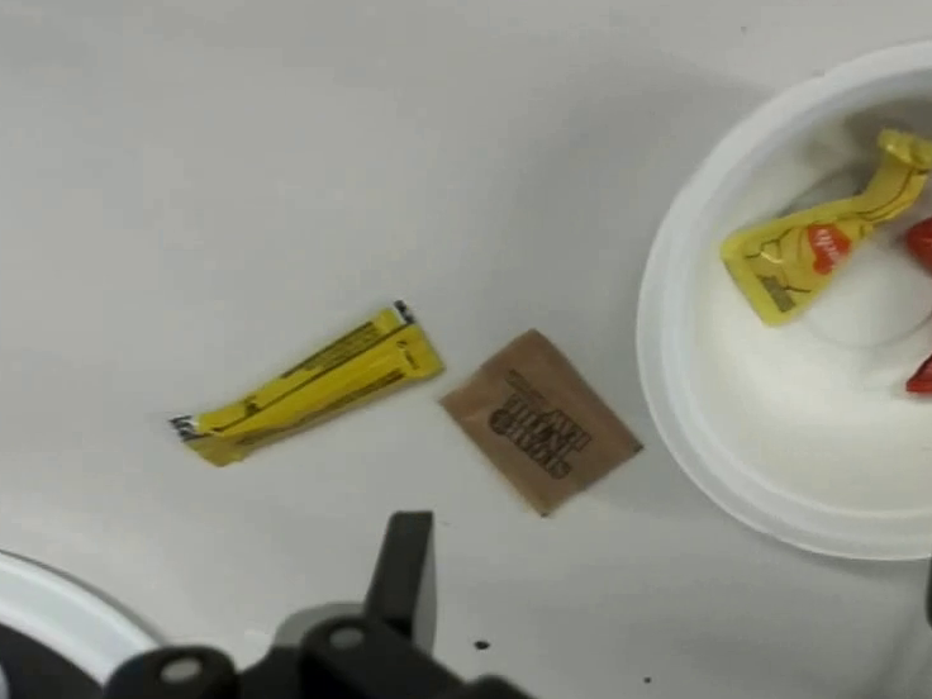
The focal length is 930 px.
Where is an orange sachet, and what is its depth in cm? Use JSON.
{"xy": [545, 422], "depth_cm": 34.2}
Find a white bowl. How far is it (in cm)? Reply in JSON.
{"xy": [838, 453], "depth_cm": 31.4}
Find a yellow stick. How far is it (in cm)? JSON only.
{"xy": [312, 389], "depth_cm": 34.6}
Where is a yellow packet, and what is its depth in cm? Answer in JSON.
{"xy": [812, 252], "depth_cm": 29.0}
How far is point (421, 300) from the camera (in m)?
0.329
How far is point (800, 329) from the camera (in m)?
0.317
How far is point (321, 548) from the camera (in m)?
0.386
